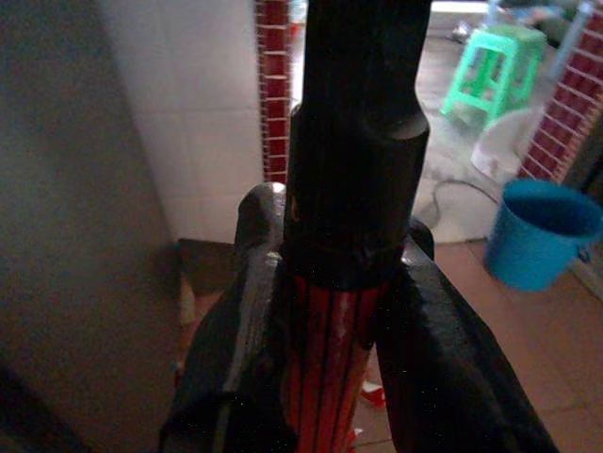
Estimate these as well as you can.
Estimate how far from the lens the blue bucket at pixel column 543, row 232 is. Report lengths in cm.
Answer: That's 90.3 cm.
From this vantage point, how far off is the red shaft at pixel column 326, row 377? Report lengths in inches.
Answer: About 3.4 in.
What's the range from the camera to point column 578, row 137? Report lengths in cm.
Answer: 107.3 cm or so.
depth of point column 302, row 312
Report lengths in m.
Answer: Close to 0.076 m.
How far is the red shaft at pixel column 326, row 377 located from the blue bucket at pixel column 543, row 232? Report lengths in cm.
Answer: Close to 99.0 cm.
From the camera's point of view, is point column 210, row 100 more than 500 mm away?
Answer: Yep.
